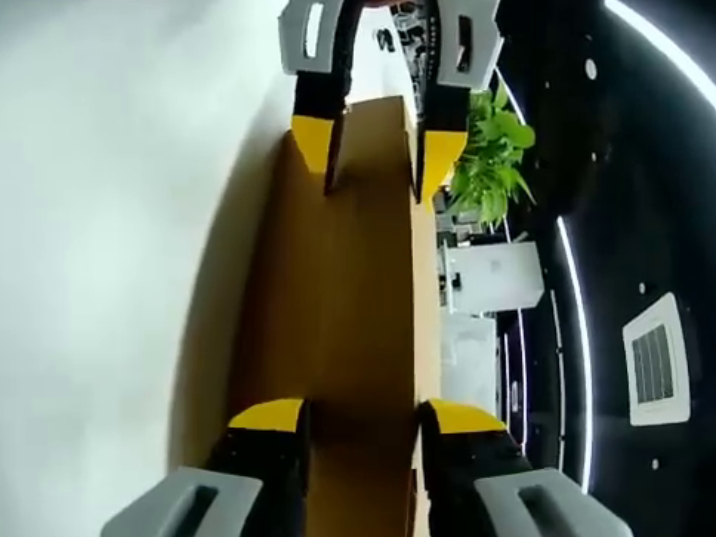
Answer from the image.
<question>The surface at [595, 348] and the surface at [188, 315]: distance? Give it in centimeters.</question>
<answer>435.6 centimetres.</answer>
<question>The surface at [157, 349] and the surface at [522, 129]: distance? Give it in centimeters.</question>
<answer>76.1 centimetres.</answer>
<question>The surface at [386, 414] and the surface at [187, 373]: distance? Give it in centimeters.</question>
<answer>9.1 centimetres.</answer>
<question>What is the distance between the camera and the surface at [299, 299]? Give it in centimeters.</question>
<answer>14.5 centimetres.</answer>
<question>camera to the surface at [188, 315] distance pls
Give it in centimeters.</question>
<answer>12.9 centimetres.</answer>
